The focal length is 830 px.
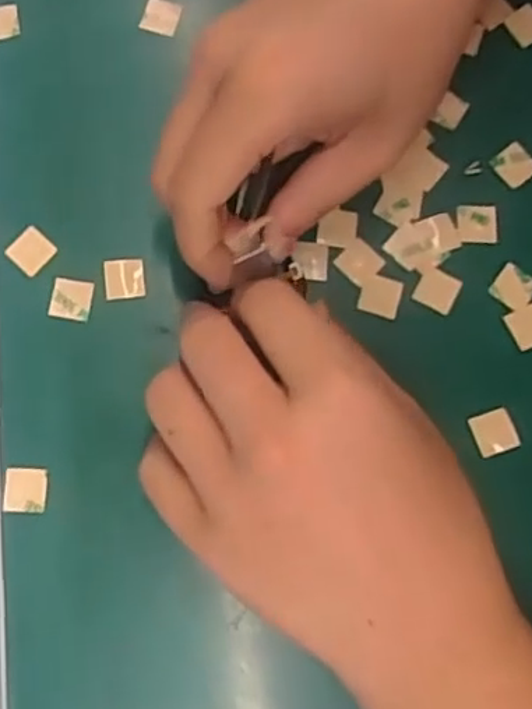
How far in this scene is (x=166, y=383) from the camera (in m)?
0.267

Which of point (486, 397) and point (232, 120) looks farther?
point (486, 397)

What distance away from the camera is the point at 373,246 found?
0.332 metres

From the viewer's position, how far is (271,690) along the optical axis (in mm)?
302

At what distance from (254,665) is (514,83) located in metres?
0.256

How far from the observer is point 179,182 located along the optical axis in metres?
0.271

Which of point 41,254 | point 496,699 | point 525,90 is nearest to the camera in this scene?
point 496,699

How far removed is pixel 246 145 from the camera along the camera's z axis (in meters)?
0.259

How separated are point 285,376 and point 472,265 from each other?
125 mm

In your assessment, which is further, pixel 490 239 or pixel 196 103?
pixel 490 239

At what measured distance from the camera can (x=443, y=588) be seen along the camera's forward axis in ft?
0.820

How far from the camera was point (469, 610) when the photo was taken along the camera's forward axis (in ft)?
0.827

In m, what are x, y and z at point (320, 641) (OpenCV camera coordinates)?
(0.016, 0.084, 0.254)

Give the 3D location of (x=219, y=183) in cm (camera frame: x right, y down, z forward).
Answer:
(-1.5, -5.6, 26.6)

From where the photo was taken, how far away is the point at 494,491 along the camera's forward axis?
0.320m

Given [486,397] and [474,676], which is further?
[486,397]

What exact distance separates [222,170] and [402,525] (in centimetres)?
12.2

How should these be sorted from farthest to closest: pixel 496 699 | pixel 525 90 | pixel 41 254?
pixel 525 90 > pixel 41 254 > pixel 496 699

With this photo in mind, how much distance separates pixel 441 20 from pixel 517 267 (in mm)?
110

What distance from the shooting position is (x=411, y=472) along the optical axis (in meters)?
0.246

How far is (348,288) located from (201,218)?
0.255 feet

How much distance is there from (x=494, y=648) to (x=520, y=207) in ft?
0.571

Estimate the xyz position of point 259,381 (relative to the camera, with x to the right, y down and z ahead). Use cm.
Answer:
(-0.2, 0.8, 24.8)
